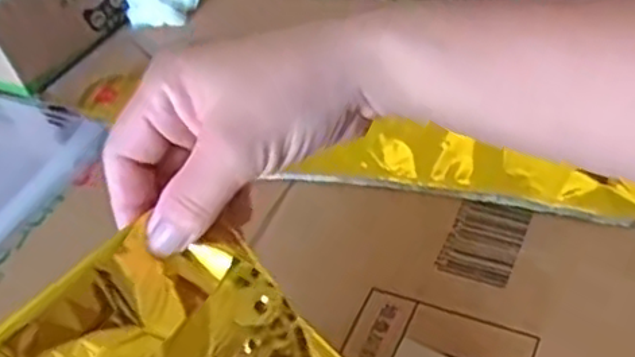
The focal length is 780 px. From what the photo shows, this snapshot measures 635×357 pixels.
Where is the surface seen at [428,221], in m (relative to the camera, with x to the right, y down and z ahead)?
(0.064, 0.025, 0.446)

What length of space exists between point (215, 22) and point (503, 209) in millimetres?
308

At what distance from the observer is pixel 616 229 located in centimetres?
40.8

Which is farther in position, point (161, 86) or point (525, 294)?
point (525, 294)

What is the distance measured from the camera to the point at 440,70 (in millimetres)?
293

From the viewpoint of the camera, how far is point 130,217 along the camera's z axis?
31.9cm

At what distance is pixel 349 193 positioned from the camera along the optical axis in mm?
457

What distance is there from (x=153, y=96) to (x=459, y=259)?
0.187 meters

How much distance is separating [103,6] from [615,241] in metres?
0.416

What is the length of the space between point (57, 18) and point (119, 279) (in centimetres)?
33.5

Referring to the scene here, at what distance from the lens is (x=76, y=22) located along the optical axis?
599 mm

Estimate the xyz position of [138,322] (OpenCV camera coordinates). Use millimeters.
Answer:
(-64, 52, 304)

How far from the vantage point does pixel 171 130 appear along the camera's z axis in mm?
315

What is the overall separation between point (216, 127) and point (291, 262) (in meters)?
0.188

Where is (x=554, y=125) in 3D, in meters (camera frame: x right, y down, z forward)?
(0.091, -0.020, 0.291)

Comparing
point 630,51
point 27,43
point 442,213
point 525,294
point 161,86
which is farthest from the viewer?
point 27,43

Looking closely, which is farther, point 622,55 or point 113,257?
point 113,257

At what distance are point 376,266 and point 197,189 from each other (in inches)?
7.21

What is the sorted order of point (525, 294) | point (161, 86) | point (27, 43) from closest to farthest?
point (161, 86) → point (525, 294) → point (27, 43)

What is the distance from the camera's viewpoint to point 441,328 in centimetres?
38.7

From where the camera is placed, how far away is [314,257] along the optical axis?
46.7 centimetres

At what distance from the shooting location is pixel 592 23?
283 mm

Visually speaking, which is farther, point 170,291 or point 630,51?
point 170,291
